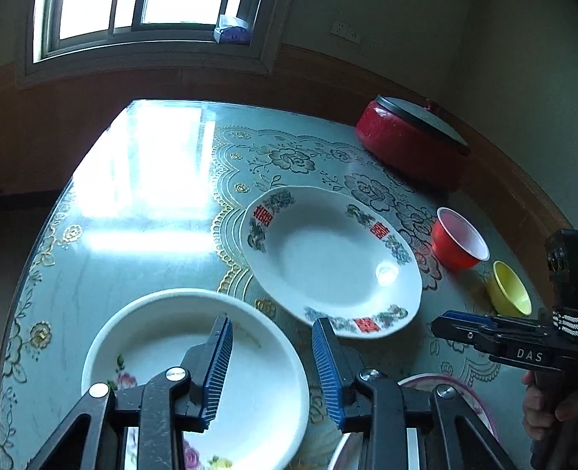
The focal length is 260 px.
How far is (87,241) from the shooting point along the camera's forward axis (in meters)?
0.22

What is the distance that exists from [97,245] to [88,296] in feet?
0.21

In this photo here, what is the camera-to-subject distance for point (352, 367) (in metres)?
0.08

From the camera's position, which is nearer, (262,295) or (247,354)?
(247,354)

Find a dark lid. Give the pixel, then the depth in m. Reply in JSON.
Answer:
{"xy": [422, 115], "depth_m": 0.520}

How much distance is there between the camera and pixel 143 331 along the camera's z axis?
0.16m

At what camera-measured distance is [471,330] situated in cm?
16.0

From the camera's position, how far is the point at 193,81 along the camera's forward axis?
40.72 inches

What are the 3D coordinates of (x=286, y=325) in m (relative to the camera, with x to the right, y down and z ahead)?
(-0.002, 0.080, 0.224)

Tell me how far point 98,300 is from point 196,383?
17.9 cm

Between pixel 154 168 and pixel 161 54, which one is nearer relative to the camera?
pixel 154 168

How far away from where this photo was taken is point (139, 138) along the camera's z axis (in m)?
0.40

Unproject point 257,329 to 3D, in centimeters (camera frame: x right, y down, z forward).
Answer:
(-2.4, 7.1, 18.6)

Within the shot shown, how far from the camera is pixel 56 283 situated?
173 mm

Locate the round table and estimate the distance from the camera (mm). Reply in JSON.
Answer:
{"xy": [145, 214], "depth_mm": 272}

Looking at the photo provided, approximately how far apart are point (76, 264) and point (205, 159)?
0.838ft

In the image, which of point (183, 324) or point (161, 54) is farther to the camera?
point (161, 54)

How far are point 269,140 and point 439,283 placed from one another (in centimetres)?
40.1

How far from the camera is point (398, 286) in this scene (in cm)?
26.0
